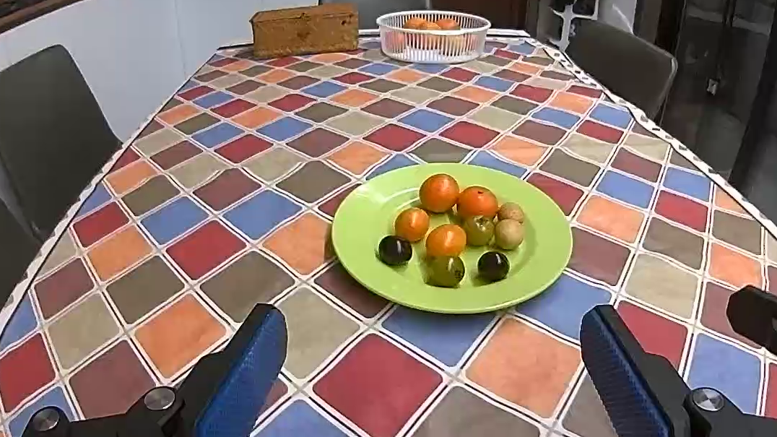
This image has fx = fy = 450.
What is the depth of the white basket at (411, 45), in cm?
100.0
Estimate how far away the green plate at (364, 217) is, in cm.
40.9
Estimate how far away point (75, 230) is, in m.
0.402
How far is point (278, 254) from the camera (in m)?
0.394
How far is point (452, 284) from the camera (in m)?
0.354
